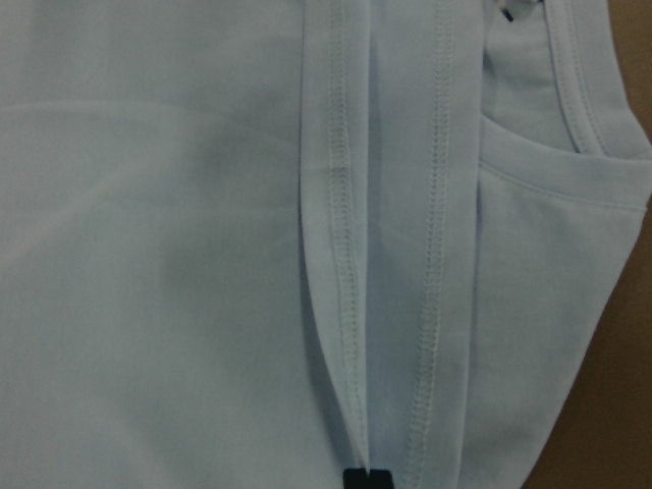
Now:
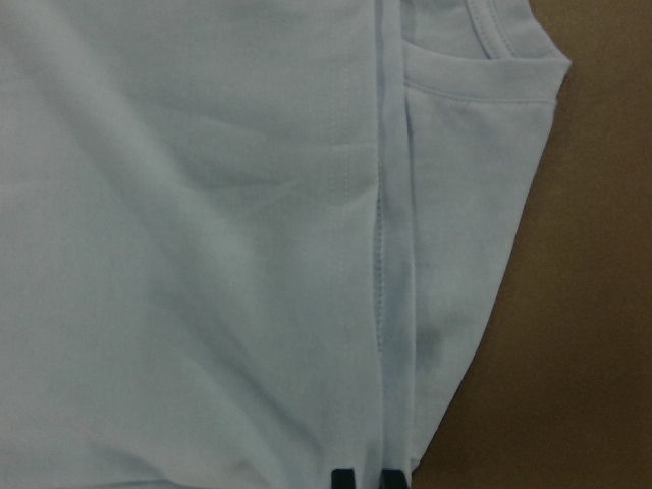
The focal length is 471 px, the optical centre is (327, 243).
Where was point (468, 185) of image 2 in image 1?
[540, 289]
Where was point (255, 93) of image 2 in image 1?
[319, 156]
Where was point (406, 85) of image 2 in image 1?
[481, 168]
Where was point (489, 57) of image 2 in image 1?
[577, 150]
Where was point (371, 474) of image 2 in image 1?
out of view
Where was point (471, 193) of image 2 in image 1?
[543, 297]
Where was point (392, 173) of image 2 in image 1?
[460, 264]
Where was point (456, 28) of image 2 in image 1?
[544, 110]
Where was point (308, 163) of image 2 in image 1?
[370, 241]
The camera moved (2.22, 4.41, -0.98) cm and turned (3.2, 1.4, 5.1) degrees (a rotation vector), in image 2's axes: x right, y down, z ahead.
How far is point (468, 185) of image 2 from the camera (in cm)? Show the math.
In image 1: (540, 289)
Lens distortion: small
With the camera's turn undone = (540, 289) rotated by (-3.2, -1.4, -5.1) degrees = (532, 296)
Disparity in y = 296 − 185 = 111 px
Pixels from centre = 296 − 243 = 53 px
Depth = (focal length × move down − pixels from centre × move ahead) ÷ disparity = (471 × 4.41 − 53 × (-0.98)) ÷ 111 = (2077.11 − (-51.94)) ÷ 111 = 2129.05 ÷ 111 = 19.2 cm
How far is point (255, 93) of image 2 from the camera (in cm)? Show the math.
In image 1: (319, 156)
Lens distortion: small
With the camera's turn undone = (319, 156) rotated by (-3.2, -1.4, -5.1) degrees = (301, 184)
Disparity in y = 184 − 93 = 91 px
Pixels from centre = 184 − 243 = -59 px
Depth = (focal length × move down − pixels from centre × move ahead) ÷ disparity = (471 × 4.41 − (-59) × (-0.98)) ÷ 91 = (2077.11 − 57.82) ÷ 91 = 2019.29 ÷ 91 = 22.2 cm
